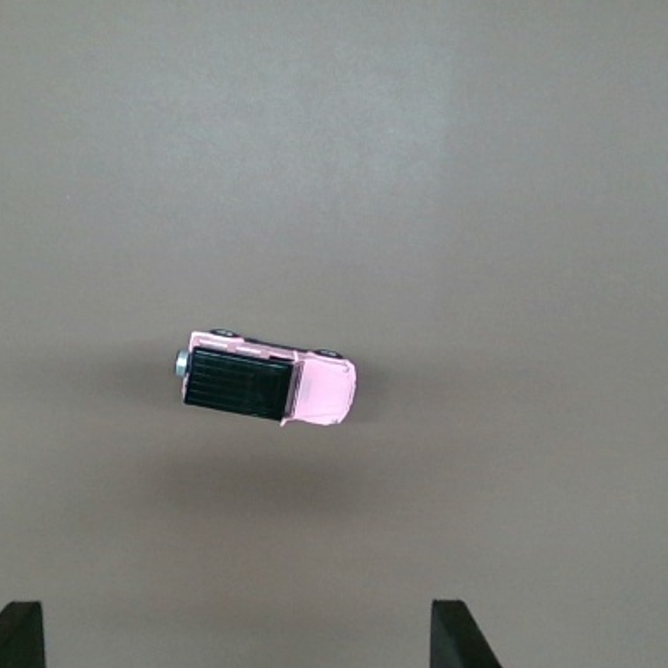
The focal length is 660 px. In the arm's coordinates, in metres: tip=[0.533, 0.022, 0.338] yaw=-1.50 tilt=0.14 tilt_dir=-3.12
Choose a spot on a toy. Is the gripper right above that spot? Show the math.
Toy: pixel (231, 373)
Where the gripper would land: (267, 354)
Gap right in the picture ≈ -0.026 m
Gap up in the picture ≈ -0.011 m
Picture right, in the arm's axes = (cos(yaw), sin(yaw)) = (cos(-1.50), sin(-1.50)) = (0.071, -0.997)
Picture up, in the arm's axes = (-sin(yaw), cos(yaw)) = (0.997, 0.071)
Move = gap right * picture right + gap up * picture up = -0.026 * (0.071, -0.997) + (-0.011) * (0.997, 0.071) = (-0.013, 0.025) m
New position = tip + move = (0.533, 0.022) + (-0.013, 0.025) = (0.520, 0.047) m
Distance to move = sqrt((-0.013)^2 + 0.025^2) = 0.028 m
Lined up (within 0.02 m)? 0.028 >= 0.02, so no
